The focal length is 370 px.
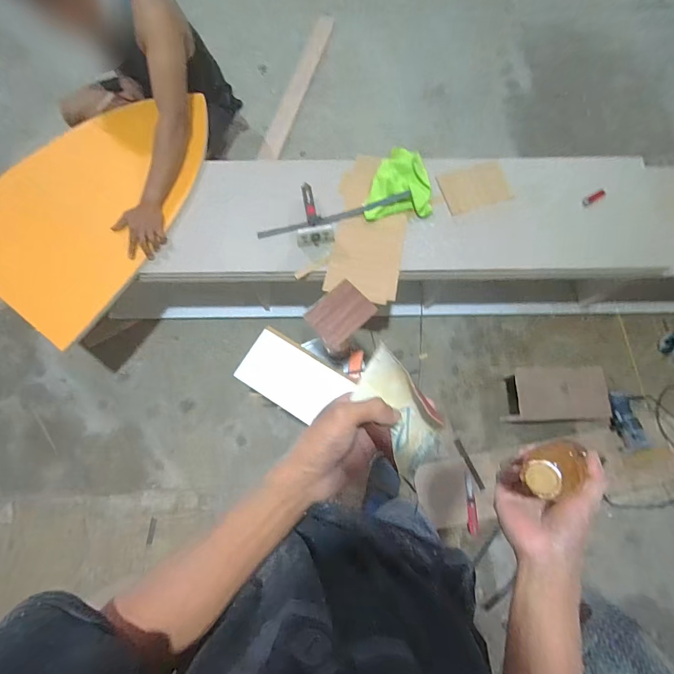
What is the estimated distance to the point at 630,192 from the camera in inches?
48.13

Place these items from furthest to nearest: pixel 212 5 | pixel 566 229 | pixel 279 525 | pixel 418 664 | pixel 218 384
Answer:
pixel 212 5
pixel 218 384
pixel 566 229
pixel 279 525
pixel 418 664

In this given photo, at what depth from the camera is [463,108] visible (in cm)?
186.5

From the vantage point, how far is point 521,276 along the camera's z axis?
117.4 centimetres

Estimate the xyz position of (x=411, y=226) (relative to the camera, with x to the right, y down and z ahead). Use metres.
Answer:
(0.229, -0.338, 1.133)

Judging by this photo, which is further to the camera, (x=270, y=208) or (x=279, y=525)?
(x=270, y=208)

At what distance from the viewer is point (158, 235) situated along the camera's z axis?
1.102 metres

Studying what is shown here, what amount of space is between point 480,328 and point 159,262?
3.877 feet

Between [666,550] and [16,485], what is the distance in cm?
227.0

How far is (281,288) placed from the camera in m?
1.427

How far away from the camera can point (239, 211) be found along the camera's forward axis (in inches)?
44.61

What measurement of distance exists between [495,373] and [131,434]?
1.413 m

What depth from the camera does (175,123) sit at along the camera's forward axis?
110.0cm

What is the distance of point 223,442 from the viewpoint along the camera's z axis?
1.397m

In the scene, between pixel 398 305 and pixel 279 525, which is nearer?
pixel 279 525

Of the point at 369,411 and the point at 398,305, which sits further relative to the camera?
the point at 398,305

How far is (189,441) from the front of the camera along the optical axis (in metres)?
1.407

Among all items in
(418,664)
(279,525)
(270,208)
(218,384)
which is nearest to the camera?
(418,664)

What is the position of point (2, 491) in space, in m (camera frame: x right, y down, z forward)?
(-1.194, 0.553, 1.322)

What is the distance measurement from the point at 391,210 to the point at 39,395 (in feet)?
4.751

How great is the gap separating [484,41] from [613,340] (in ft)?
5.214

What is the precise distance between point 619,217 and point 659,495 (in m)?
0.981

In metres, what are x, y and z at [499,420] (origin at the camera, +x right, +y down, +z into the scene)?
(0.617, 0.318, 1.404)
